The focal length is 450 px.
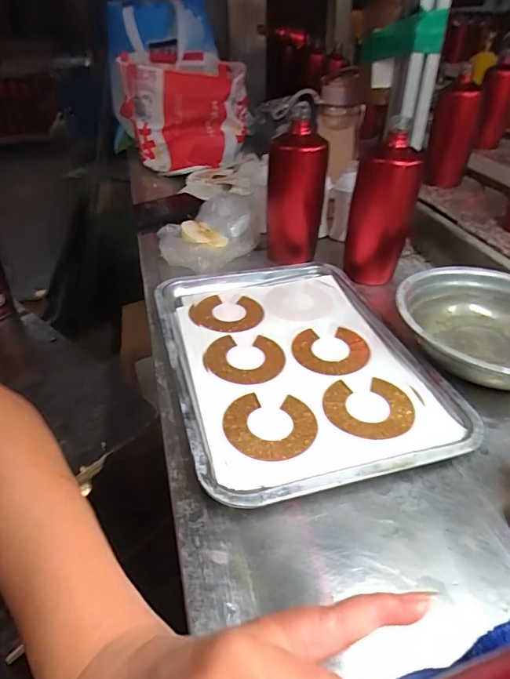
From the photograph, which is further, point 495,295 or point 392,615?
point 495,295

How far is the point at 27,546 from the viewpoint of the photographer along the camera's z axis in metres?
0.226

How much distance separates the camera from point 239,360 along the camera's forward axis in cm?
47.9

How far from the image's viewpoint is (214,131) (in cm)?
102.1

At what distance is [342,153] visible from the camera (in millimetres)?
823

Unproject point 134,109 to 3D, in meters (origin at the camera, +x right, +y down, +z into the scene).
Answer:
(-0.290, -0.555, 1.074)

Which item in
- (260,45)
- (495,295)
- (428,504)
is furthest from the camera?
(260,45)

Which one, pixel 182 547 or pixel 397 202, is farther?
pixel 397 202

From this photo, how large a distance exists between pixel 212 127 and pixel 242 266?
524 mm

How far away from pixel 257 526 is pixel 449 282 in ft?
1.277

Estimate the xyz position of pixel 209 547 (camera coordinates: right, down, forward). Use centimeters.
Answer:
(-3.2, 14.6, 31.3)

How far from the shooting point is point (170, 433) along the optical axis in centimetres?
39.5

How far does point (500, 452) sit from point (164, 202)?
0.778 m

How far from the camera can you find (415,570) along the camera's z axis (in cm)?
31.2

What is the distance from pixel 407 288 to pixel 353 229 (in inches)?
5.51

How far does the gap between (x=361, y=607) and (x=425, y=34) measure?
26.38 inches

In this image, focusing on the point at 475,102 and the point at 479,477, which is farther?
the point at 475,102

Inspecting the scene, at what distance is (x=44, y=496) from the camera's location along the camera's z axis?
25.2 centimetres

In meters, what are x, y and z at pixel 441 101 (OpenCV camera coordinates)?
(0.344, -0.439, 0.822)

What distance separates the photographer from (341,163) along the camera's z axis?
2.773 feet

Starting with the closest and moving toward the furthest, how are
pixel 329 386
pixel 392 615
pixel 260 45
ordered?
pixel 392 615 < pixel 329 386 < pixel 260 45

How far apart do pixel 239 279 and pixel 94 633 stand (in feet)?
1.508

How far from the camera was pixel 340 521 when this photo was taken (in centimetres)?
33.6
